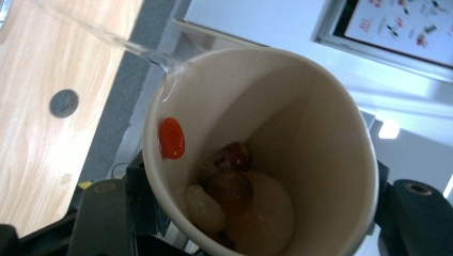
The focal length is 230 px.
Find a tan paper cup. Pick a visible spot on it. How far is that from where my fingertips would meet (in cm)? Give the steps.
Where the fingertips would meet: pixel (244, 141), depth ≈ 11.2 cm
Tan paper cup: pixel (253, 95), depth ≈ 11.8 cm
Forward = object depth - fingertip depth = 11.8 - 11.2 = 0.6 cm
Right of the fingertips ≈ 0.5 cm
Down from the fingertips ≈ -2.3 cm
Total distance = √(forward² + right² + down²) = √(0.6² + 0.5² + (-2.3)²) = 2.4 cm
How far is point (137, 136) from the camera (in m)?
1.66
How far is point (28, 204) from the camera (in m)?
0.38
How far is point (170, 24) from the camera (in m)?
1.51
